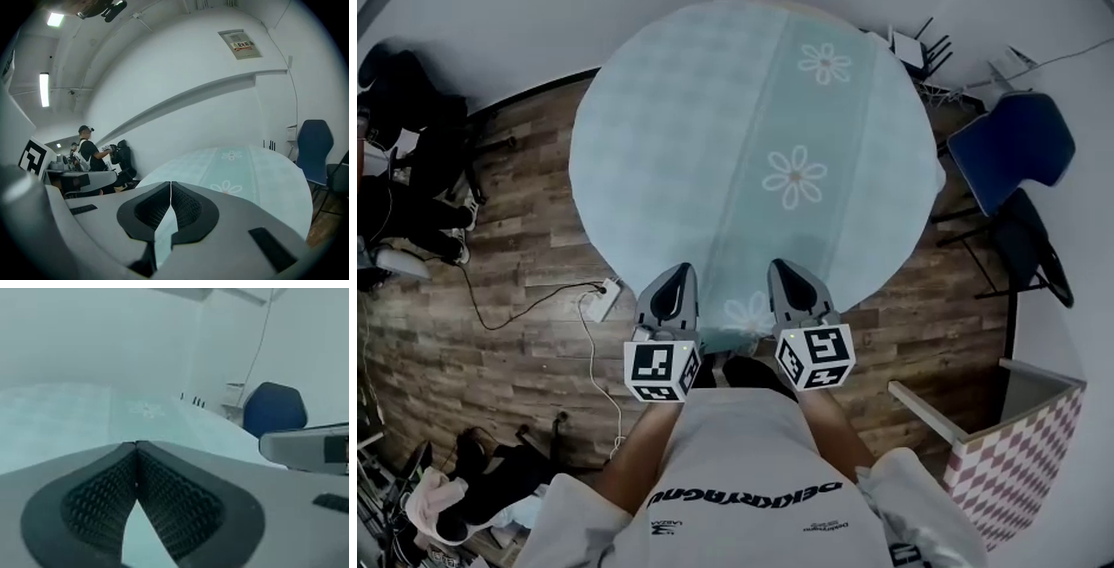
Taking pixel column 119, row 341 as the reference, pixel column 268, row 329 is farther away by 0.45m.
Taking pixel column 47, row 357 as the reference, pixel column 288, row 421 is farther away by 0.40m.
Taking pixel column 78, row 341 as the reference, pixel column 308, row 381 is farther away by 0.45m.
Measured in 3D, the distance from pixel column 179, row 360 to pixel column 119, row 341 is 0.51m.
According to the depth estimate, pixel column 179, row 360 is 1.46m from the camera.
